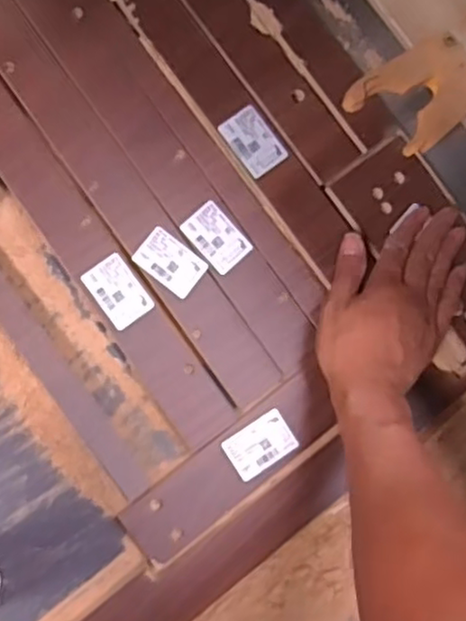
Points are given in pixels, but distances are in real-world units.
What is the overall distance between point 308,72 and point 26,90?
0.266 meters

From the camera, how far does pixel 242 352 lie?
2.042 ft

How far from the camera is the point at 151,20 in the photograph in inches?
24.85

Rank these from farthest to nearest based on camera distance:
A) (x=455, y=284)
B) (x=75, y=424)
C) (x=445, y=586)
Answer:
1. (x=455, y=284)
2. (x=75, y=424)
3. (x=445, y=586)

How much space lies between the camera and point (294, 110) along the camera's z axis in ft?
2.130

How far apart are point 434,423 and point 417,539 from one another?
0.245m

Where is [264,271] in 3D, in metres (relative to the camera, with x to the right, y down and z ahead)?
(0.028, -0.036, 0.630)

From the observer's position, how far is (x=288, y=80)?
0.652 metres

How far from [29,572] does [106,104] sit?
0.428 m

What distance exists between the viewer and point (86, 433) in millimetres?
581

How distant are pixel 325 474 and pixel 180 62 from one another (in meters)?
0.404

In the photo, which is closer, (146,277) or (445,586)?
(445,586)

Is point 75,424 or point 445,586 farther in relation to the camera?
point 75,424

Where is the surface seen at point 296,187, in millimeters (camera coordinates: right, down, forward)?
(59, -116, 644)

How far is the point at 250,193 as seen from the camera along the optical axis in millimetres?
634

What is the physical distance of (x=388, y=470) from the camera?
46.6 centimetres

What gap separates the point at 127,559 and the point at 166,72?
44.4 cm

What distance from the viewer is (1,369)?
1.919 feet

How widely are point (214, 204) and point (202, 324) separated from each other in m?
0.113

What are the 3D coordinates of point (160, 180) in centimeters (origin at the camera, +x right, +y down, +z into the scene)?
(-6.8, -12.0, 62.1)

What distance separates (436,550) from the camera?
1.334 ft

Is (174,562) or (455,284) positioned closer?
(174,562)

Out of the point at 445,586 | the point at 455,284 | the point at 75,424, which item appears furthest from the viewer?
the point at 455,284
